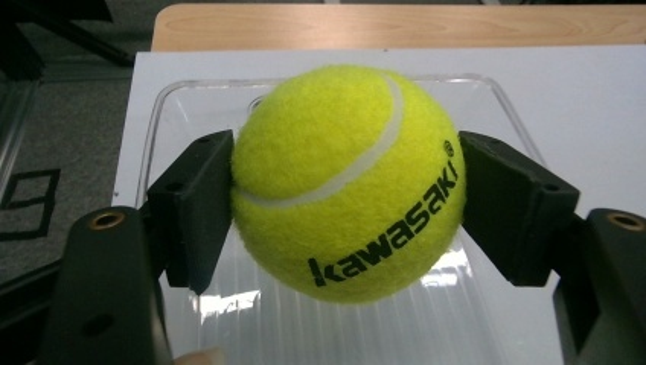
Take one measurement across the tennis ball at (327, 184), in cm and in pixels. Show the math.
Real size: about 6.6 cm
Opposite edges: (233, 184), (463, 184)
Size in the image = 463 - 233 = 230 px
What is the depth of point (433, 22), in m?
0.36
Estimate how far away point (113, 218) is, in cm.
7.5
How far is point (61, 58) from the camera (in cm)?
113.4
